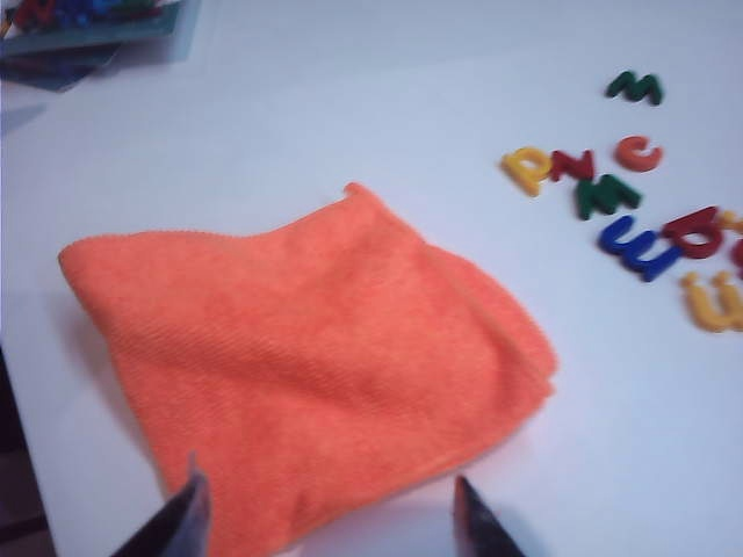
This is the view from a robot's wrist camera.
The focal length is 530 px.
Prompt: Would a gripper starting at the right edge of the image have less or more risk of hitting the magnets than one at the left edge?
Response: more

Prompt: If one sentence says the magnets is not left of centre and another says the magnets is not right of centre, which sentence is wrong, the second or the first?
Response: the second

